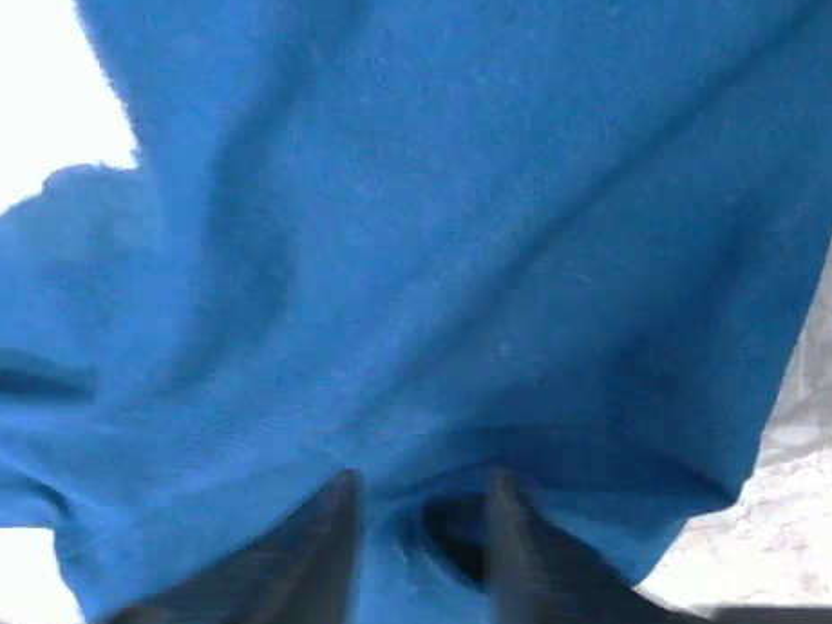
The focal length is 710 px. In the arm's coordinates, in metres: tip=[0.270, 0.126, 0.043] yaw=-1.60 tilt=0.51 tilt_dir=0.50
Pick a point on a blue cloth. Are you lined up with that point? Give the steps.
Blue cloth: at (445, 225)
Going straight down, the gripper lands at: (459, 427)
Error right in the image ≈ -0.002 m
Error up in the image ≈ 0.049 m
Image right, in the arm's axes = (cos(yaw), sin(yaw)) = (cos(-1.60), sin(-1.60)) = (-0.029, -1.000)
Image up, in the arm's axes = (-sin(yaw), cos(yaw)) = (1.000, -0.029)
Move = error right · image right + error up · image up = -0.002 · (-0.029, -1.000) + 0.049 · (1.000, -0.029) = (0.049, 0.001) m
Target = tip + move = (0.270, 0.126) + (0.049, 0.001) = (0.319, 0.127) m
Distance to move = √(0.049² + 0.001²) = 0.049 m
Lined up (within 0.02 m)? 0.049 ≥ 0.02, so no
